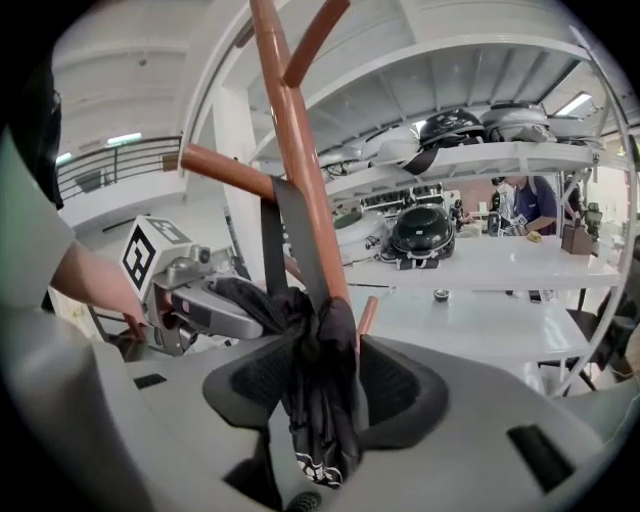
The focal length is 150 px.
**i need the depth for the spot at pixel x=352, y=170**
23.1 in.

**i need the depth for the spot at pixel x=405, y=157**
15.9 in.

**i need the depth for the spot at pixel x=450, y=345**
23.8 in.

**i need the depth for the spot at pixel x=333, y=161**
30.1 in.

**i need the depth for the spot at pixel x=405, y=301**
42.7 in.

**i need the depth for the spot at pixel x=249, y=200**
45.7 in.

